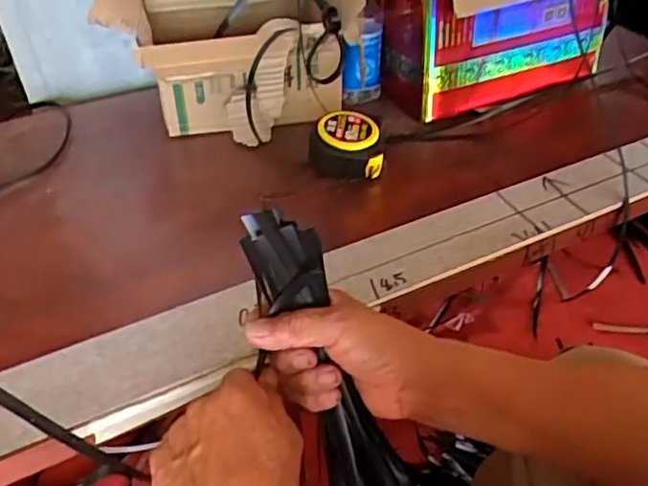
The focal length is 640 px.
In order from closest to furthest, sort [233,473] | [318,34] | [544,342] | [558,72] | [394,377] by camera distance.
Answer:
[233,473]
[394,377]
[318,34]
[558,72]
[544,342]

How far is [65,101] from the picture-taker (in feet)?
2.882

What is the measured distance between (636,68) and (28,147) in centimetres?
82.1

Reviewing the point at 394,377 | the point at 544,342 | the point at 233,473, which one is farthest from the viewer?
the point at 544,342

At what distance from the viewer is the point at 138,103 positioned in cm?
85.7

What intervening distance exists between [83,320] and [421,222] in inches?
13.19

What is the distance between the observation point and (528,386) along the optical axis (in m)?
0.413

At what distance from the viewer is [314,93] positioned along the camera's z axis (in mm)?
799

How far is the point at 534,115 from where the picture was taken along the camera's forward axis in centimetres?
80.8

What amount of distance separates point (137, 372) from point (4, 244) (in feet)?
0.759

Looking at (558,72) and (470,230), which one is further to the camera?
(558,72)

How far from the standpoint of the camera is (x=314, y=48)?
733mm

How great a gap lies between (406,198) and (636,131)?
32.3 cm

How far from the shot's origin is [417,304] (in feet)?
1.984

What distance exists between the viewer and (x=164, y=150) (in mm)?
765

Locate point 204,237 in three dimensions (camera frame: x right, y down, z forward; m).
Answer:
(-0.121, -0.005, 0.652)

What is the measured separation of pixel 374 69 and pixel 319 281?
49.1 centimetres

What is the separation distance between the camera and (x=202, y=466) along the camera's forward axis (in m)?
0.341

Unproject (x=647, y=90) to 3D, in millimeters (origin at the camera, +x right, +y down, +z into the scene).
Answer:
(438, -207, 870)

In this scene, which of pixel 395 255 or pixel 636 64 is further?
pixel 636 64

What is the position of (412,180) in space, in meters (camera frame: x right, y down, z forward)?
(0.099, -0.071, 0.723)

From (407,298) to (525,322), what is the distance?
669 mm

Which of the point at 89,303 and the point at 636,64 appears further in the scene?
the point at 636,64
